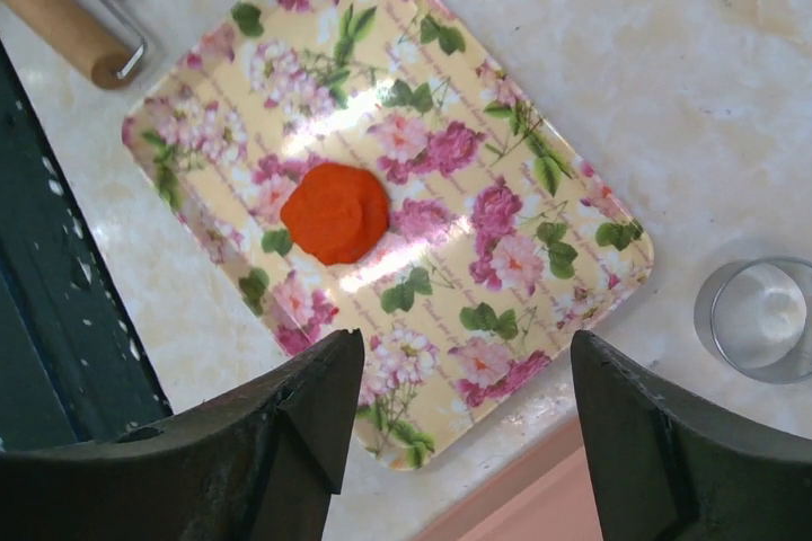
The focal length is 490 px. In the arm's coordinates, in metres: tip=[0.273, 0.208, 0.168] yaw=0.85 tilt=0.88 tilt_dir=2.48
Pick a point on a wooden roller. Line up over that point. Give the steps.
Wooden roller: at (86, 45)
Going straight down, the gripper lands at: (485, 309)
Gap right in the image ~ -0.254 m
Gap up in the image ~ 0.165 m
Image right, in the arm's axes = (cos(yaw), sin(yaw)) = (cos(0.85), sin(0.85)) = (0.660, 0.751)
Image up, in the arm's axes = (-sin(yaw), cos(yaw)) = (-0.751, 0.660)
Move = gap right * image right + gap up * image up = -0.254 * (0.660, 0.751) + 0.165 * (-0.751, 0.660) = (-0.292, -0.082) m
Target = tip + move = (0.273, 0.208) + (-0.292, -0.082) = (-0.019, 0.126) m
Length of the move = sqrt((-0.292)**2 + (-0.082)**2) = 0.303 m
Already lined up (within 0.02 m)? 0.303 >= 0.02, so no
